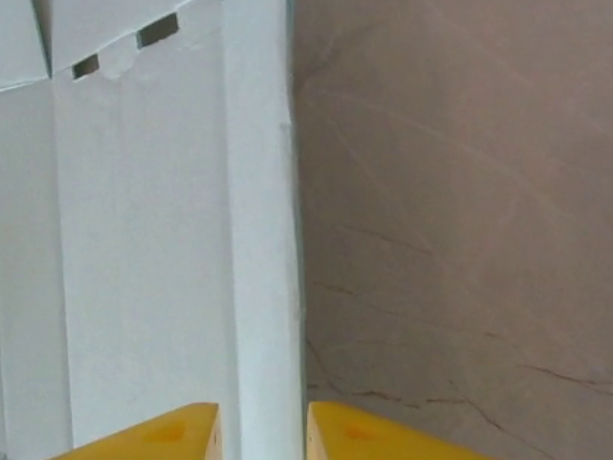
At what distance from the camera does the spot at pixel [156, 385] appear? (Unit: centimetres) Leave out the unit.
16.9
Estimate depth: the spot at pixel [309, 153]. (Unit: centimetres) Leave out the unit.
15.7
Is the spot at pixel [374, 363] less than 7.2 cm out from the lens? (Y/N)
N.
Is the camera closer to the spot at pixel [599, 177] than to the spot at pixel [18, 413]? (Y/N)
Y.
